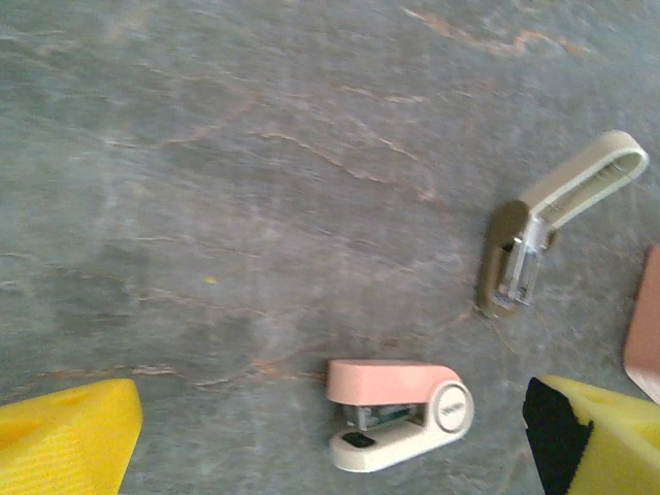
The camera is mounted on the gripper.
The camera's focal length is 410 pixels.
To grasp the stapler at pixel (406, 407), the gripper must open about 4.0 centimeters.
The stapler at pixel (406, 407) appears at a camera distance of 17.6 centimeters.
